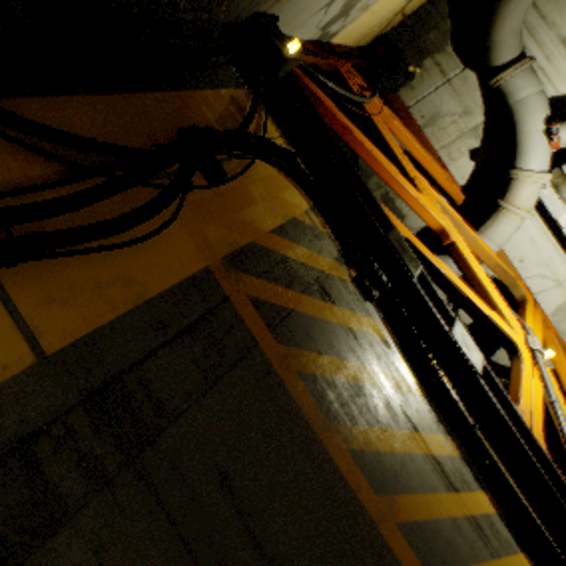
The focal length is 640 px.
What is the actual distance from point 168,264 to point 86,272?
22.4 inches

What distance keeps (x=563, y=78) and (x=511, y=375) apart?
4682mm

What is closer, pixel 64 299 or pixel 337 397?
pixel 64 299

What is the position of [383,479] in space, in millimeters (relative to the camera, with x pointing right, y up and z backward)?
(526, -1092, -3738)

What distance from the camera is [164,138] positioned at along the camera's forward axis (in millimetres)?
3634

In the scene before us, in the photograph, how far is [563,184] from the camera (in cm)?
996

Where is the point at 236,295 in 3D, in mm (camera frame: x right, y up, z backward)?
(-271, -65, -3417)

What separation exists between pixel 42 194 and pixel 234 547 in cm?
161

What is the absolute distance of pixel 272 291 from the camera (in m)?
3.77

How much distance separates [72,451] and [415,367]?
10.8ft

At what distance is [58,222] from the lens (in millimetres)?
2537

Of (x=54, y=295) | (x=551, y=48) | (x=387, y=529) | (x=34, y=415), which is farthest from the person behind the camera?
(x=551, y=48)

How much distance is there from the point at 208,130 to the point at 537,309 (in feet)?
25.6

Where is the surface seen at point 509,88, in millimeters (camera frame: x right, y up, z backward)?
(3023, 2710, -9519)

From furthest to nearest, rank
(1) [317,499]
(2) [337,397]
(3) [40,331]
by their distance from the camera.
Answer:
(2) [337,397] → (1) [317,499] → (3) [40,331]

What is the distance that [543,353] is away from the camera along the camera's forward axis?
8.45 meters

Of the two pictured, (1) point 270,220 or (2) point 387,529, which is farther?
(1) point 270,220

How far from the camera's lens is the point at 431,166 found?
10.1 m

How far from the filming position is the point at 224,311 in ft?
10.6

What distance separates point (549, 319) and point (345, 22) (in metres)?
5.61

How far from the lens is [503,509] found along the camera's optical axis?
4.91 meters

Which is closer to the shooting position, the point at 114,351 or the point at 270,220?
the point at 114,351

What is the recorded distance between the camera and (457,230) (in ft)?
30.7
